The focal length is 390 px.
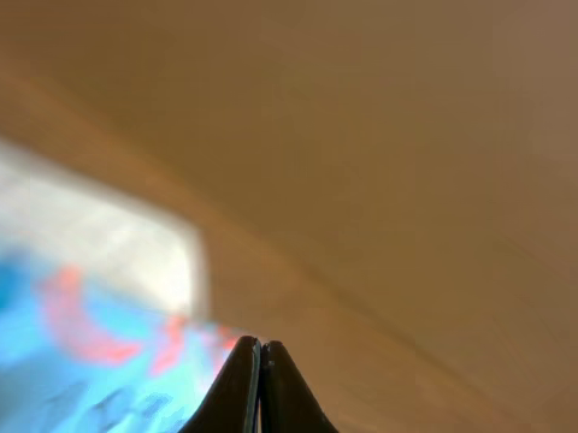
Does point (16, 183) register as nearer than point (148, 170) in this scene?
Yes

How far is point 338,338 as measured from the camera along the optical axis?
46.1cm

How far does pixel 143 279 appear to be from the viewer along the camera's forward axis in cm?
20.9

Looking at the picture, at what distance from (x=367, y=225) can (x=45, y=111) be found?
12.42 inches

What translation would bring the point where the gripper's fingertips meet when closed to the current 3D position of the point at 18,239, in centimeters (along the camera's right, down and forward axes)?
(-11.1, -2.4, 6.8)

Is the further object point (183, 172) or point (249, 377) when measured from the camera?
point (183, 172)

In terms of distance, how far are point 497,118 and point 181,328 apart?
28.5 centimetres

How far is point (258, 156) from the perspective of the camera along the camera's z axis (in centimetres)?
35.5

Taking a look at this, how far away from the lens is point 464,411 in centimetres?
63.5

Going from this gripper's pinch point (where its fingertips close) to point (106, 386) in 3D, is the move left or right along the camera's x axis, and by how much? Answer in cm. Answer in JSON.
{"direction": "left", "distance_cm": 6.1}

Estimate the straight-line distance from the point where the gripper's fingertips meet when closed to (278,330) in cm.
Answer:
30.1

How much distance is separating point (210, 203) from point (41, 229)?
8.80 inches

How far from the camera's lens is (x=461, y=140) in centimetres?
33.4

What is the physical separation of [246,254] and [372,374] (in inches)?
8.89

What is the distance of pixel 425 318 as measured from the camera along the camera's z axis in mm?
557

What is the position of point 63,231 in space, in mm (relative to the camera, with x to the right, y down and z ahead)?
(-110, 7, 183)

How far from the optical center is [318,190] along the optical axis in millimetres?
384

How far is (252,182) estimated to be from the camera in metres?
0.378

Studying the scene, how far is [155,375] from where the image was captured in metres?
0.158

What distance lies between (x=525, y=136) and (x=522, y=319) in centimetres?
32.7

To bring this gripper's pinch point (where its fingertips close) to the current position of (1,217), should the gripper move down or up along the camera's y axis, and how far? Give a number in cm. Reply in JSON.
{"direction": "up", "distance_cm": 3.4}

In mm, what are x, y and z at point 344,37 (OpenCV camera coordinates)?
(38, -124, 273)

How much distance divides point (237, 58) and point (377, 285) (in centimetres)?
33.4

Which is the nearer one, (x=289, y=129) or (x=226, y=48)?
(x=226, y=48)

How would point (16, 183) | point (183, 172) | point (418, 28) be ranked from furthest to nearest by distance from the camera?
point (183, 172)
point (418, 28)
point (16, 183)

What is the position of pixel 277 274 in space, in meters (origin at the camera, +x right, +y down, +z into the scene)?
(-0.013, 0.064, 0.427)

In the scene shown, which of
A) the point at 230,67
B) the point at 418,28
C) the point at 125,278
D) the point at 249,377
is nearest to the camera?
the point at 249,377
